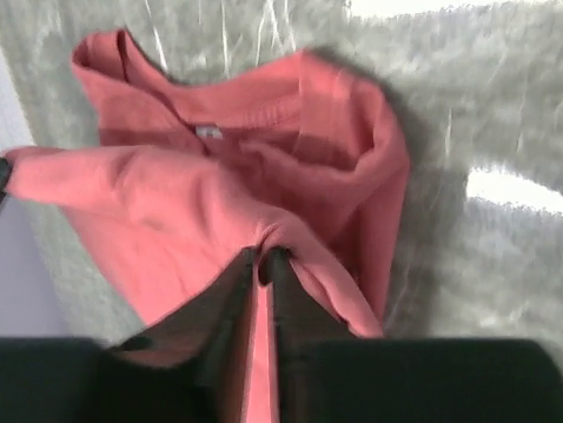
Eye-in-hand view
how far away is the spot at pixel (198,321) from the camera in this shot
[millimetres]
87 millimetres
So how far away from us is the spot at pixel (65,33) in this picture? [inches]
13.9 inches
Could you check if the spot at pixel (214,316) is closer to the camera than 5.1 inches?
Yes
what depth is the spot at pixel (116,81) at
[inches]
11.3 inches
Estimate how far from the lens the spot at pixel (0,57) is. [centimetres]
48.0 centimetres
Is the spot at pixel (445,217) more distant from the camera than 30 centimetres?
No
